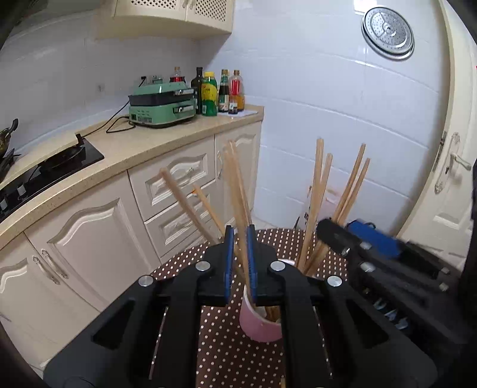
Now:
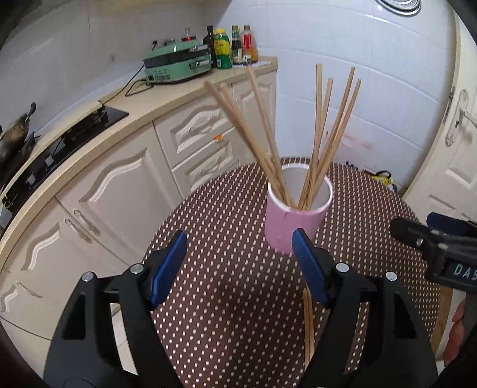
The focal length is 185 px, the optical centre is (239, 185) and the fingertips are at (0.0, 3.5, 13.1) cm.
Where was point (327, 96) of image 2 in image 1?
[327, 170]
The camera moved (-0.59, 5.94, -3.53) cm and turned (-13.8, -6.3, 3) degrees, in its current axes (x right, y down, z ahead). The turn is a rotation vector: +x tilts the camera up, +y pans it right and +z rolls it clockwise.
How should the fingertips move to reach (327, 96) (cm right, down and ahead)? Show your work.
In image 1: (327, 170)
Lens distortion: too large to triangulate
Depth by eye ≈ 20.5 cm
Right of the camera ≈ 11.8 cm
Down from the camera ≈ -11.9 cm
Offset = (right, down, depth) - fingertips = (11.8, -11.9, 20.5) - (0.0, 3.5, 13.1) = (11.8, -15.4, 7.4) cm
Between the fingers? no
